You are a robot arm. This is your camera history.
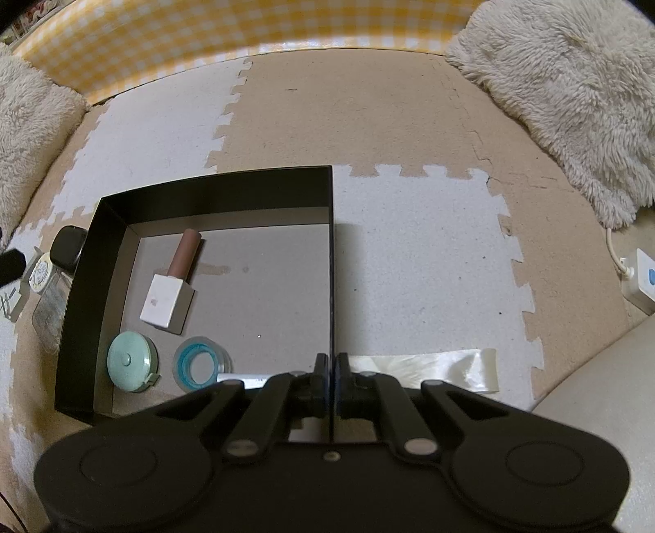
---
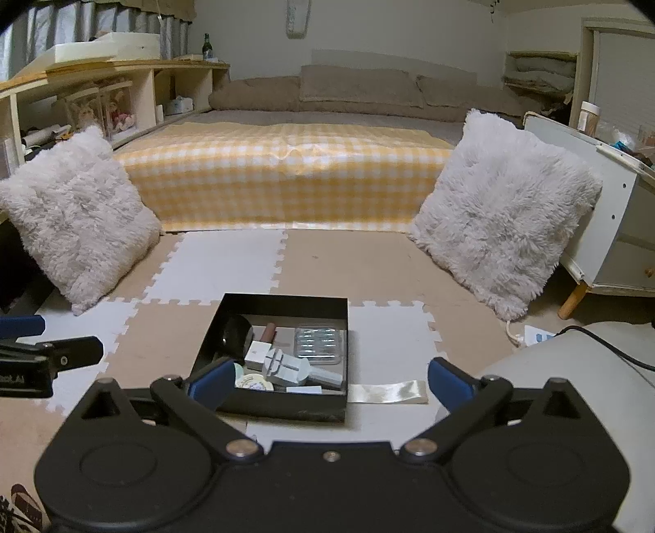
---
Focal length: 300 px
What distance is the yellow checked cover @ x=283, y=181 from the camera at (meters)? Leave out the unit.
0.688
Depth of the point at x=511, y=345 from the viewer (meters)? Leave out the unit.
0.481
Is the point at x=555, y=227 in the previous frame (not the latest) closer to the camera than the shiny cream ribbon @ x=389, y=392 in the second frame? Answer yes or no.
Yes.
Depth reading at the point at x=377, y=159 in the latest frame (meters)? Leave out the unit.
0.666
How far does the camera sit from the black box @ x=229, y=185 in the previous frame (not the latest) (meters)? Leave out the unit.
0.202
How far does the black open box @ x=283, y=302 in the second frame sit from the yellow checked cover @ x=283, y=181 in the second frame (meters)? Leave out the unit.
0.344
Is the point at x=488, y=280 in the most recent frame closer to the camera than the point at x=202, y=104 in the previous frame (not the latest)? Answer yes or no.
No.
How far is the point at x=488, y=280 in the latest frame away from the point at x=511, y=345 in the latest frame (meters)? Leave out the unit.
0.141
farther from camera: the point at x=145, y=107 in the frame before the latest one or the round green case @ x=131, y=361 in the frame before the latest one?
point at x=145, y=107 in the frame before the latest one
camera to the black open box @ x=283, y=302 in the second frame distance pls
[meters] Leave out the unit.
0.481
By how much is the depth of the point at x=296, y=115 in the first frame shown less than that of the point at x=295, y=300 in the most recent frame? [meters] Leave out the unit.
0.167
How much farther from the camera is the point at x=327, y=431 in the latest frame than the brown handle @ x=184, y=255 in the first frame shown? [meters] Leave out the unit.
0.138
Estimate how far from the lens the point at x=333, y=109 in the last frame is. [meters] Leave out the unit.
1.525
